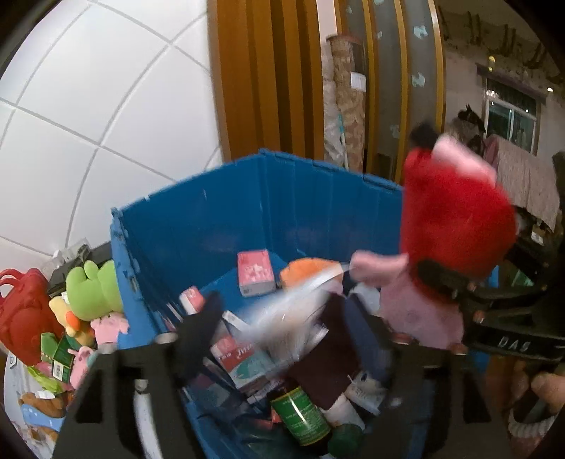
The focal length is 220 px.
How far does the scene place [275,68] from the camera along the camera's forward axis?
0.618m

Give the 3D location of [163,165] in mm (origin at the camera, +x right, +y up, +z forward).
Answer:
(-413, 256, 650)

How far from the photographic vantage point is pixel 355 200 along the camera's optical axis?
0.385 meters

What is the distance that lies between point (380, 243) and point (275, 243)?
0.328 m

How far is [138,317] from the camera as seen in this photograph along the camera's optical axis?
15.2 centimetres

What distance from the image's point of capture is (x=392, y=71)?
2.775 feet

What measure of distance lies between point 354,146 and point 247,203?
30.72 inches

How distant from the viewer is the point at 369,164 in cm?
123.8

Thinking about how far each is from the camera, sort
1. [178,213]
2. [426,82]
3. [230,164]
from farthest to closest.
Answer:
[426,82] > [230,164] > [178,213]

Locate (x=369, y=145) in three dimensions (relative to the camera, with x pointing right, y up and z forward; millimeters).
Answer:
(540, 568, 1171)

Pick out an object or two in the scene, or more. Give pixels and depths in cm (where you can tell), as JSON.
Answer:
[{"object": "green-labelled bottle", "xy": [303, 416], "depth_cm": 21.0}, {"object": "green frog plush", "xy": [95, 286]}, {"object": "orange plush", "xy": [303, 268], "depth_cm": 42.8}, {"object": "crate", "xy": [247, 197], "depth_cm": 56.5}, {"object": "clear plastic-wrapped packet", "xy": [300, 300]}, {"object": "red bag", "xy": [25, 311]}]

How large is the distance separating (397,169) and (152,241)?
1261 millimetres

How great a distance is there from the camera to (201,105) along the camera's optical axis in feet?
2.103

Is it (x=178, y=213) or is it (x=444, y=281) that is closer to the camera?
(x=444, y=281)

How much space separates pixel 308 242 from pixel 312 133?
596 millimetres

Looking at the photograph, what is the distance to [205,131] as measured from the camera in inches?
27.70

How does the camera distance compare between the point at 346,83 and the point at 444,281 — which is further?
the point at 346,83

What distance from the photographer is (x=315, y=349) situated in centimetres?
28.6
